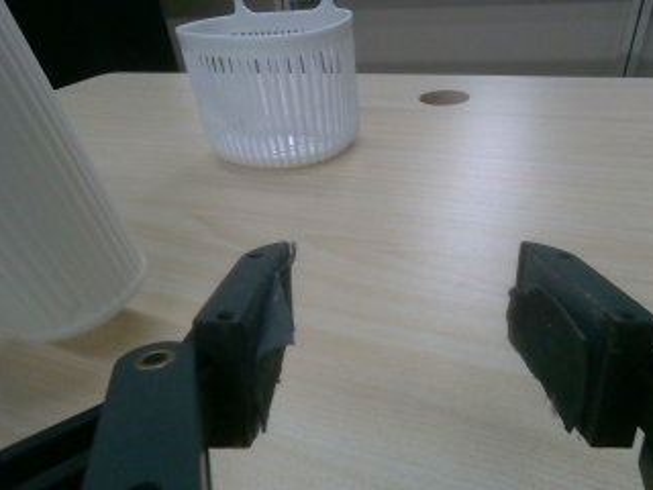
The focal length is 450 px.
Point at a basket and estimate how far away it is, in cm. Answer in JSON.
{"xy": [268, 58], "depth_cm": 27.9}
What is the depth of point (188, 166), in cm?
35.7
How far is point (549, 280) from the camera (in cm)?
8.5
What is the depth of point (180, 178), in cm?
33.9
